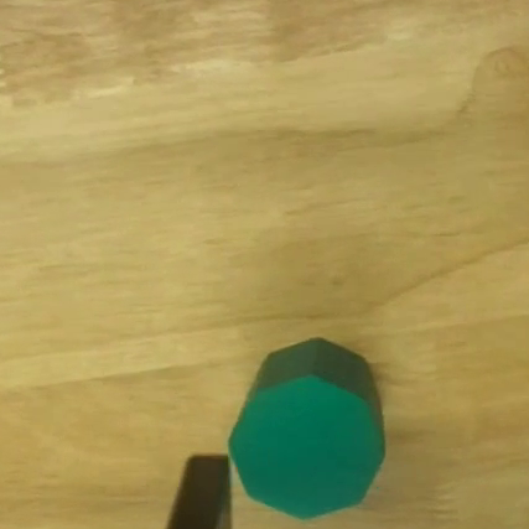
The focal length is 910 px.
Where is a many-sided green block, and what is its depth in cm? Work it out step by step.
Position in the image: (307, 445)
Opposite edges: (246, 400), (383, 460)
Apparent size = √((383 - 246)² + (460 - 400)²) = 150 px
Real size ≈ 3.7 cm
Distance = focal length · real size / apparent size = 910 · 3.7 / 150 = 22.4 cm
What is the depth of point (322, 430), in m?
0.226
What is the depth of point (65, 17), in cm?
23.9
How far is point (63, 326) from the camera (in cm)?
26.2
